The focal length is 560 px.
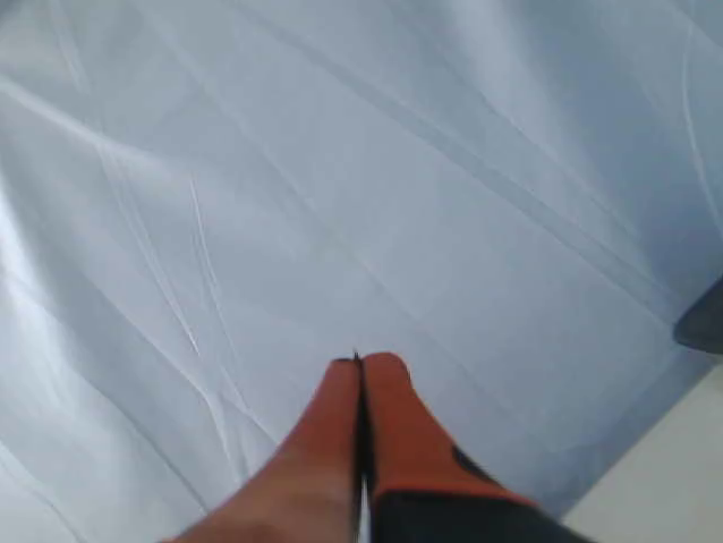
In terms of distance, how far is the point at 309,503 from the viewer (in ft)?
0.22

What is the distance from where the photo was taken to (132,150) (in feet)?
2.35

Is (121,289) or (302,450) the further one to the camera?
(121,289)

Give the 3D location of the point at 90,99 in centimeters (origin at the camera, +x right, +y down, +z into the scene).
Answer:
(-34.2, -21.7, 70.0)

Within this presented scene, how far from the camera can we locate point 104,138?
71.3 centimetres

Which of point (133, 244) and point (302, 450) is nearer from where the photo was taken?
point (302, 450)

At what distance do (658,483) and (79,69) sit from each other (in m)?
0.81

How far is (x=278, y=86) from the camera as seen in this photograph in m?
0.70

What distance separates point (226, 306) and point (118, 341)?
0.15 m

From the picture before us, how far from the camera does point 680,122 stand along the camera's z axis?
67.4 cm

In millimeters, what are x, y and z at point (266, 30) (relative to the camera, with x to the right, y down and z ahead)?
(-118, -302, 690)

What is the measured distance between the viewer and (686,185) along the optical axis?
68.7 cm

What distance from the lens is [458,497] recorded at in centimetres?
6.8

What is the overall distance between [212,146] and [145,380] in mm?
312

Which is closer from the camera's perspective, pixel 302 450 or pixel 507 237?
pixel 302 450

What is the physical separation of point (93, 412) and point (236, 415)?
0.19 metres

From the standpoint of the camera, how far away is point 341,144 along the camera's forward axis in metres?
0.70

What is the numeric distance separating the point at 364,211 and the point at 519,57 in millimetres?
264

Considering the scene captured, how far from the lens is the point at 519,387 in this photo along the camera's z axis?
722 mm

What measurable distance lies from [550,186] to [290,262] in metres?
0.34

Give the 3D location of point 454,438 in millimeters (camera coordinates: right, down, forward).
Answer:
(119, 211, 724)
